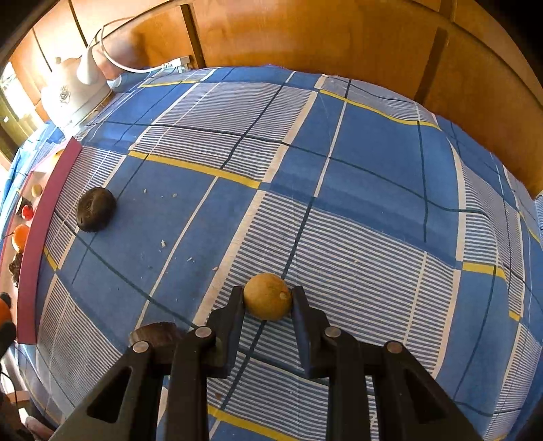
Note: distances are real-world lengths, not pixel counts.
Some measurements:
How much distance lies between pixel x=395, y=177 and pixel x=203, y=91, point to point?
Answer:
Close to 25.7 cm.
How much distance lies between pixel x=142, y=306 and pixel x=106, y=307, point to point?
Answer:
Close to 4.0 cm.
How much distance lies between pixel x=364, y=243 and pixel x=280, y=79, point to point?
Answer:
Close to 23.1 cm.
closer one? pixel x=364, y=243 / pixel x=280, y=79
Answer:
It looks like pixel x=364, y=243 is nearer.
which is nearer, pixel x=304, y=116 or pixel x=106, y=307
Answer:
Pixel x=106, y=307 is closest.
